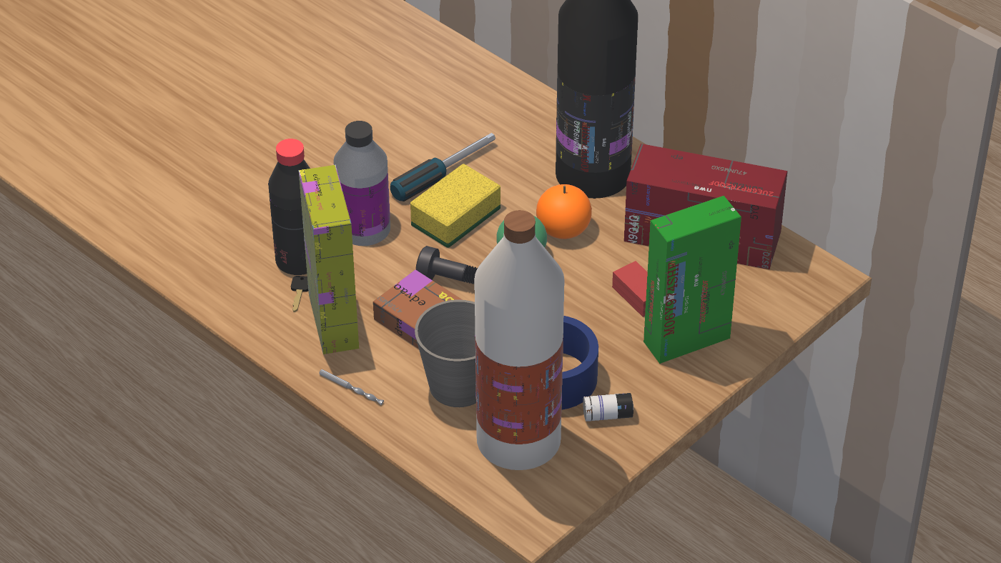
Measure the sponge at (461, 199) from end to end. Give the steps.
Physical size ≈ 9.9 cm
Opposite edges: (421, 231), (489, 179)
Size in pixels = √((489 − 421)² + (231 − 179)²) = 86 px
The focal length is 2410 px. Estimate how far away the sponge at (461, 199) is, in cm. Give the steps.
Distance from the camera = focal length × physical size / size in pixels = 2410 × 9.9 / 86 = 277.4 cm
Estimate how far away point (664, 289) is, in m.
2.512
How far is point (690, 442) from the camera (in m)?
2.538
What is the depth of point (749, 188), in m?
2.652
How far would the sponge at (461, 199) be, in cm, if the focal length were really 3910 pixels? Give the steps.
Distance from the camera = focal length × physical size / size in pixels = 3910 × 9.9 / 86 = 450.1 cm
